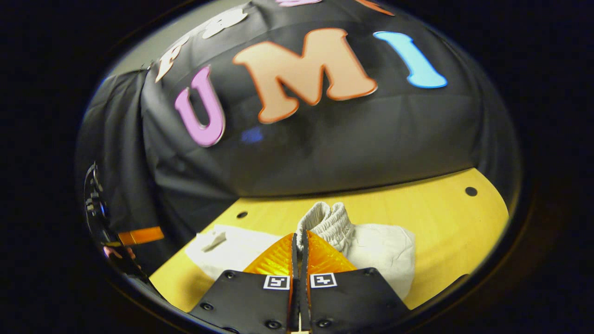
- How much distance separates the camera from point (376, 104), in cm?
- Somewhere near 31.9 centimeters.
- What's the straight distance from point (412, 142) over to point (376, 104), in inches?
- Just about 6.4 inches.
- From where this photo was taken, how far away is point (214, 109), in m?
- Depth: 0.405 meters.
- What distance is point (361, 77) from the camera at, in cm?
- Close to 29.6 centimeters.
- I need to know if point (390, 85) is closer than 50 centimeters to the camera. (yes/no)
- Yes.
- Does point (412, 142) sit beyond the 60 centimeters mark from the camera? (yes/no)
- No.
